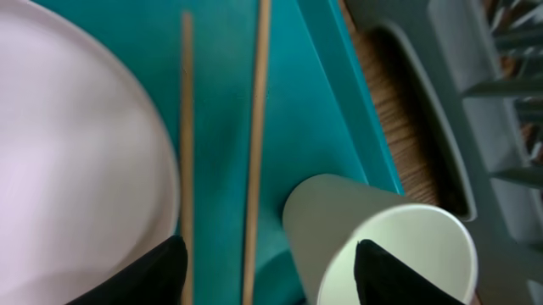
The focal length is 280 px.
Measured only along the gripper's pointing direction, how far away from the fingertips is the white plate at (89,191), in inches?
2.4in

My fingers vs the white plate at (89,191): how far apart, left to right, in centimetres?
left 10.5cm

